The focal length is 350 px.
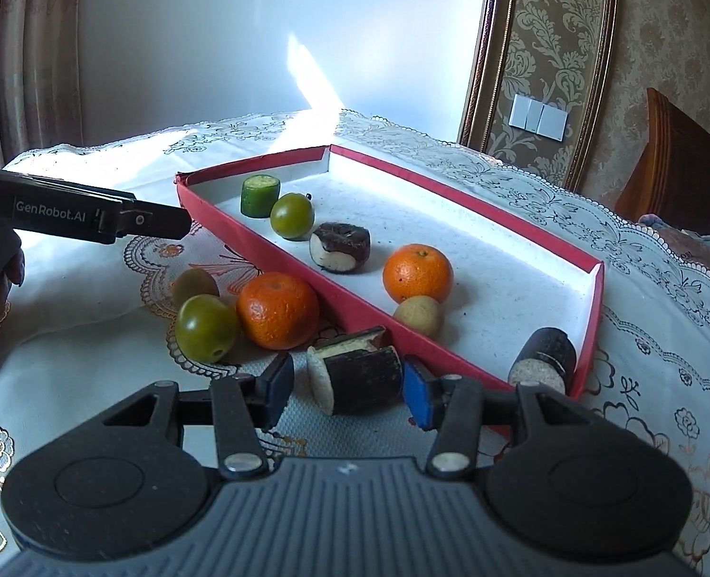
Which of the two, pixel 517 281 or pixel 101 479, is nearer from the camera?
pixel 101 479

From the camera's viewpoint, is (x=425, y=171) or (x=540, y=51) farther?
(x=540, y=51)

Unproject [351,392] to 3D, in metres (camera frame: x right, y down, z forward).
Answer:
(-0.001, 0.043, 0.141)

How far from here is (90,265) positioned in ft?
0.68

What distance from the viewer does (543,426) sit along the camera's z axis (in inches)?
2.50

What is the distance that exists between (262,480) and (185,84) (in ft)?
3.58

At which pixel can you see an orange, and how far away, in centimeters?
[278, 309], 16.7 centimeters

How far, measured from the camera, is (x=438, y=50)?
2.411 feet

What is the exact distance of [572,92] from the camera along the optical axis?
0.72m

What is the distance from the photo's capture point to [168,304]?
7.66 inches

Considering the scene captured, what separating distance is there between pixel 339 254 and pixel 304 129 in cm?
44.2

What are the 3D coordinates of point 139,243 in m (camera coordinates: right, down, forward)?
(-0.168, -0.034, 0.240)

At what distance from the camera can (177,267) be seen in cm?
22.5

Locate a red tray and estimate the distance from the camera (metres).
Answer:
(590, 325), 0.188 metres

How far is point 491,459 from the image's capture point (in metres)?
0.14

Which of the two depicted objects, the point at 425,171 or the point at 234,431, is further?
the point at 425,171

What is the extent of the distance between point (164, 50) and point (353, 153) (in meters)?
0.87

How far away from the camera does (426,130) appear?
2.859ft

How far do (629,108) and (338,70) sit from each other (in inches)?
36.38
